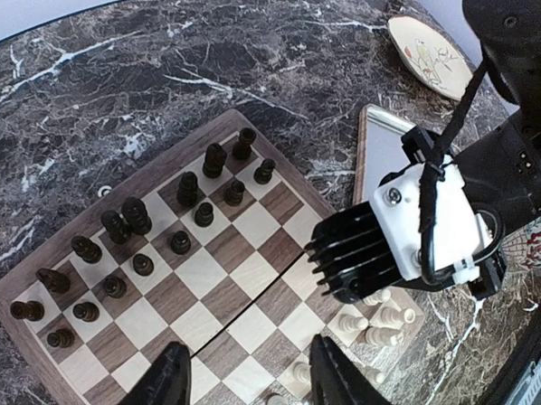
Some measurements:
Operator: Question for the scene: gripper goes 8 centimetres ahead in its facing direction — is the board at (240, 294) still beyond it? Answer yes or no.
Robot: yes
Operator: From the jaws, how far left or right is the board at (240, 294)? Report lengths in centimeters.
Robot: left: 0.6 centimetres
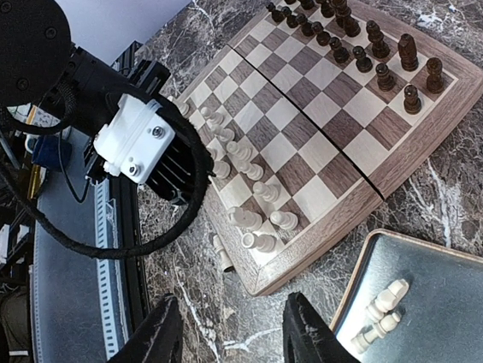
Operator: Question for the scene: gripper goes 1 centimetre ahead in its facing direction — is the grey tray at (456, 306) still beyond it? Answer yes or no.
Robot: yes
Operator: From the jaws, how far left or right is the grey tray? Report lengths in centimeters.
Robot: right: 17.3 centimetres
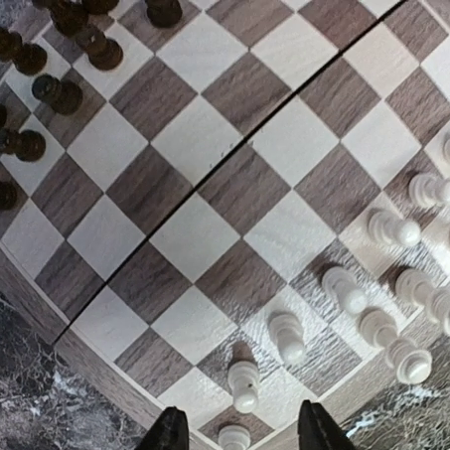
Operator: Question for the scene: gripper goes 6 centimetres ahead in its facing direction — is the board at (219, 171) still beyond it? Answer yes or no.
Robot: yes
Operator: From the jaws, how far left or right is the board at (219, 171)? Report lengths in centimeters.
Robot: left: 1.0 centimetres
